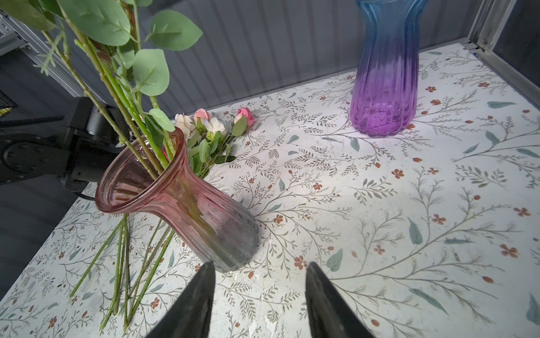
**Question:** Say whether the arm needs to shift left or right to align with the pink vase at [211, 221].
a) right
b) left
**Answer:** b

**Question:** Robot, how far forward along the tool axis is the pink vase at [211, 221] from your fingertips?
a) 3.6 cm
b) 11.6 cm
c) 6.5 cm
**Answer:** b

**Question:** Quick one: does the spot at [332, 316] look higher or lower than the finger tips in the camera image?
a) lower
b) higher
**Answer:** a

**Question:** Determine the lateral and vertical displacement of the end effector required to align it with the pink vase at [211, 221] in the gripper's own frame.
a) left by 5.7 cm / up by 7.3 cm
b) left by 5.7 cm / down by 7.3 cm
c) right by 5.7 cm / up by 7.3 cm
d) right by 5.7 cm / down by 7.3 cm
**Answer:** b

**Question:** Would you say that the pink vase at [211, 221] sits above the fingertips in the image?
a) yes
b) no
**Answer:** a

